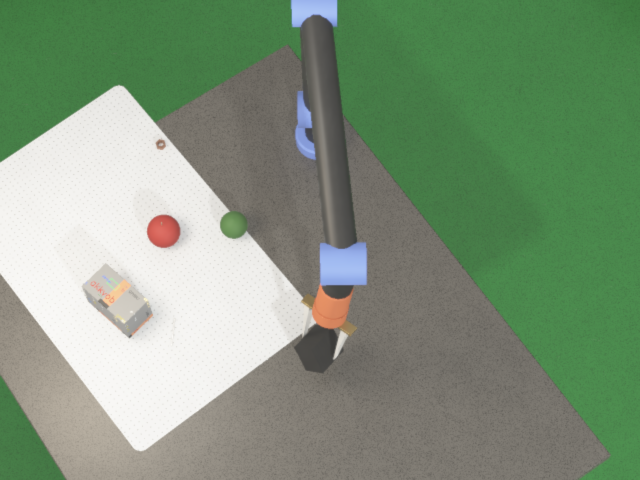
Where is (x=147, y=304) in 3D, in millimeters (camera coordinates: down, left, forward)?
(126, 337, 2957)

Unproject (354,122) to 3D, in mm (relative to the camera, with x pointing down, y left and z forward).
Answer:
(-323, -95, 4157)

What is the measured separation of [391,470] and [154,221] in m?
0.687

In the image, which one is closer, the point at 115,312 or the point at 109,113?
the point at 115,312

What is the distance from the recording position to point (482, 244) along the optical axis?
13.127 ft

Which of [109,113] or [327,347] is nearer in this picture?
[327,347]

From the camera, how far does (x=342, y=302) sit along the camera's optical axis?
273.3cm

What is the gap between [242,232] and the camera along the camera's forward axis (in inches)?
120.22

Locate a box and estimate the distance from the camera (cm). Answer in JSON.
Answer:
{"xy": [117, 300], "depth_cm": 294.8}

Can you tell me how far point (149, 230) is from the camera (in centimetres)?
304.1

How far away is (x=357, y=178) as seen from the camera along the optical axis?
123.61 inches

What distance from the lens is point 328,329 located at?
2898 mm

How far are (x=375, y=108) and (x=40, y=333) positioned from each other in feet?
4.819

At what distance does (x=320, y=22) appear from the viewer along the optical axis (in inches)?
106.68

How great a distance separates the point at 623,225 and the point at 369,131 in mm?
730

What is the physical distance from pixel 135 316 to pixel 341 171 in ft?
1.806

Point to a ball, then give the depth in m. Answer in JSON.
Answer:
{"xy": [233, 224], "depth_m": 3.040}

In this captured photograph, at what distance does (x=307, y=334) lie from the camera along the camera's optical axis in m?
2.913

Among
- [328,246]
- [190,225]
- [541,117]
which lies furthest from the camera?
[541,117]
